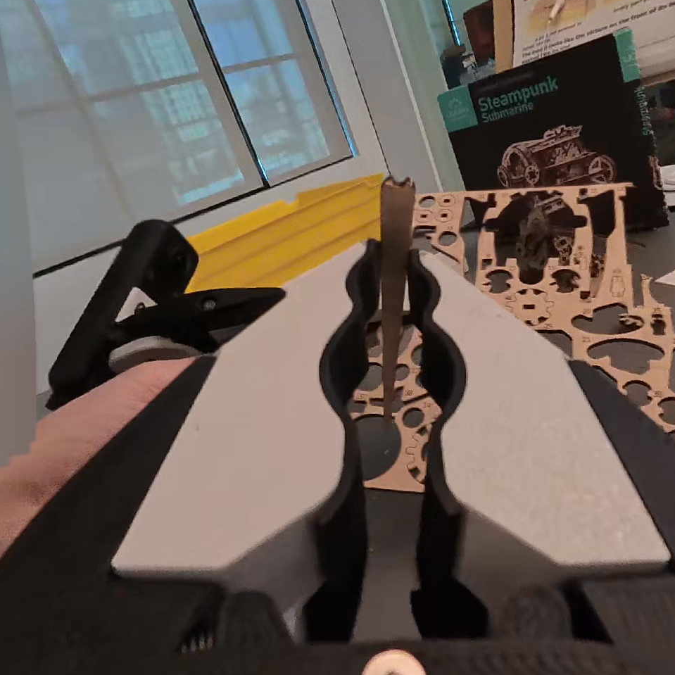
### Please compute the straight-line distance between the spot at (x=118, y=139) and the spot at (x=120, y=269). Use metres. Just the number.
3.01

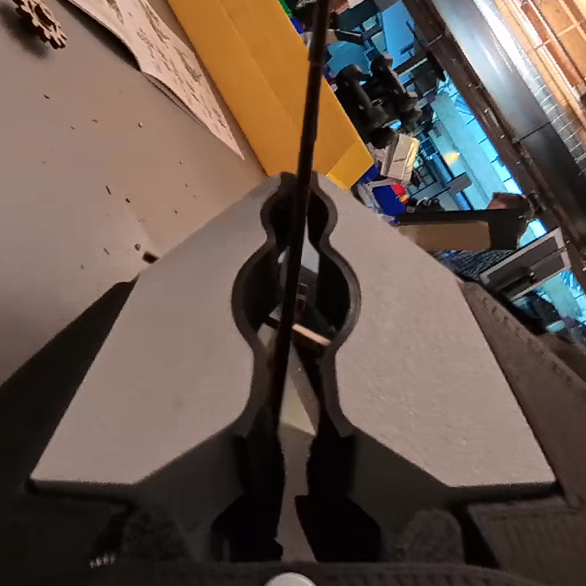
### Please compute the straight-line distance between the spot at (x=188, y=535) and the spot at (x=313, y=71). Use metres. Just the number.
0.12

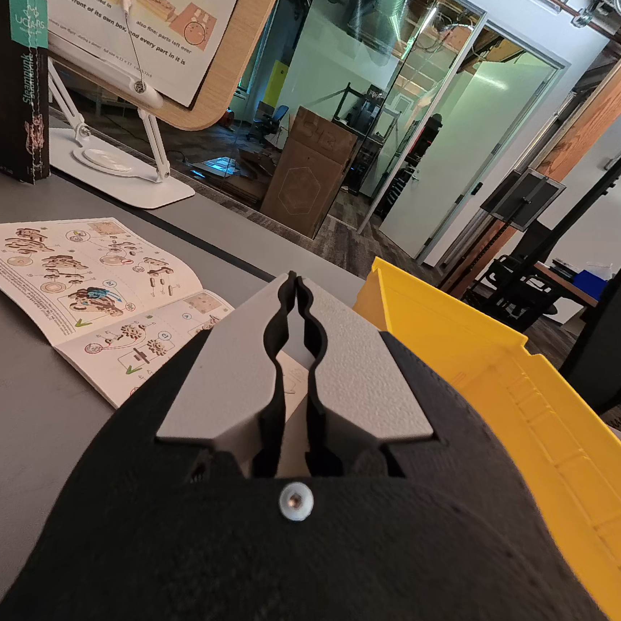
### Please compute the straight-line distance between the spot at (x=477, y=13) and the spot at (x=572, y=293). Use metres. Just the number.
2.99

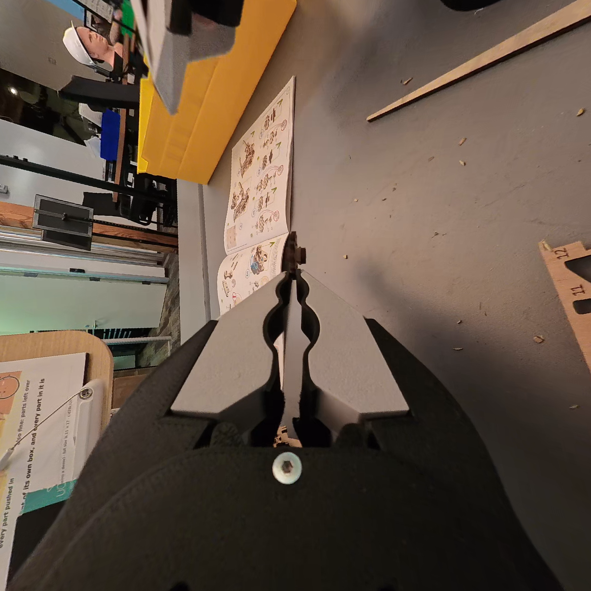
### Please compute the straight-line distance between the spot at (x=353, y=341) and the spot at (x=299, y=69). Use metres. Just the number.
0.27

